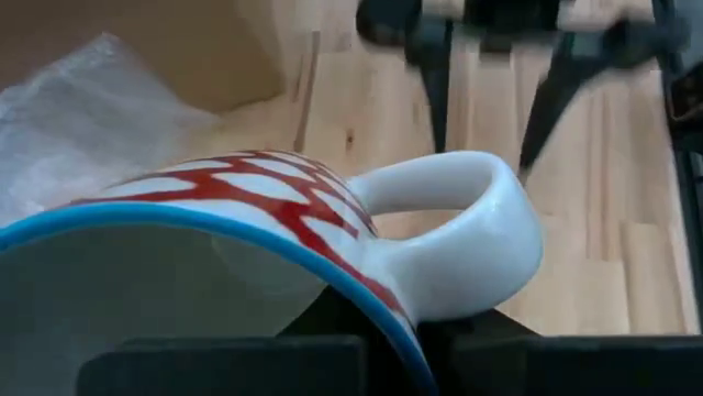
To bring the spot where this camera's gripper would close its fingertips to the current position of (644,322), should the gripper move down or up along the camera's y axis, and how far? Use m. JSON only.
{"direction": "down", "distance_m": 0.085}

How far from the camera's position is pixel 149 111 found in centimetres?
39.2

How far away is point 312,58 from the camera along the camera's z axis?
16.38 inches

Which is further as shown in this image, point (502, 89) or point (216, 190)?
point (502, 89)

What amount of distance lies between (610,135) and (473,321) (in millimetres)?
377

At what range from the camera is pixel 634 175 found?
13.18 inches

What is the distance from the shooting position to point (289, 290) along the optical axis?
0.121 meters

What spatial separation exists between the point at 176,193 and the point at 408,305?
0.049 meters

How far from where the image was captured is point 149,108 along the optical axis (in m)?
0.386

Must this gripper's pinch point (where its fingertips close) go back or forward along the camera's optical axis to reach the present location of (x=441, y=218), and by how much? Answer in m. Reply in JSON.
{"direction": "forward", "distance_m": 0.229}

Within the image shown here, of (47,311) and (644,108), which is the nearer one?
(47,311)

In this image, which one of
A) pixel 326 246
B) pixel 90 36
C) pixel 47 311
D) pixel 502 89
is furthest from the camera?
pixel 502 89

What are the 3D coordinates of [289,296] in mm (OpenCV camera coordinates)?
(-22, 32, 121)

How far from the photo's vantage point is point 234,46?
33.1cm

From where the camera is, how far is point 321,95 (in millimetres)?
401

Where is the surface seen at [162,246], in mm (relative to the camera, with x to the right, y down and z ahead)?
(-59, 14, 108)

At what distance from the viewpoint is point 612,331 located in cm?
30.2

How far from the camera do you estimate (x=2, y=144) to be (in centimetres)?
38.9

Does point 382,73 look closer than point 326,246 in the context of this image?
No

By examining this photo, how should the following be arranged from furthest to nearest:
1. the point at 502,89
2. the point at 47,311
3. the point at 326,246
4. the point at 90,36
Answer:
1. the point at 502,89
2. the point at 90,36
3. the point at 47,311
4. the point at 326,246

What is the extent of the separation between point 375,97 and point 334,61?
0.069 meters

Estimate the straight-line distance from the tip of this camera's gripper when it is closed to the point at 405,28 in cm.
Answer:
16.7

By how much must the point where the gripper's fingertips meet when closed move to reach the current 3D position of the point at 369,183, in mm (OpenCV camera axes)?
(-5, -25, 3)

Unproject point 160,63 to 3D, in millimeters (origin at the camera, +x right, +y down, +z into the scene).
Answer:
(-178, -127, 325)

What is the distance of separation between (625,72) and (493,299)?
217mm

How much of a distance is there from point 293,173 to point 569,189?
1.081ft

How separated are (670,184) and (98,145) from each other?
60.0cm
